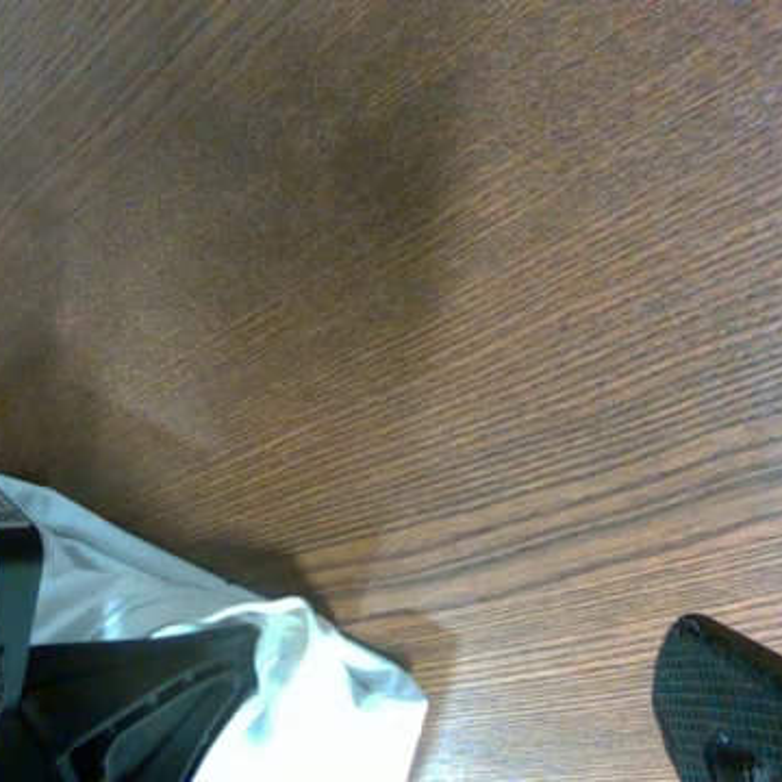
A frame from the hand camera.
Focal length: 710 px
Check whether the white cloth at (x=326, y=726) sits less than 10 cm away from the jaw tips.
No
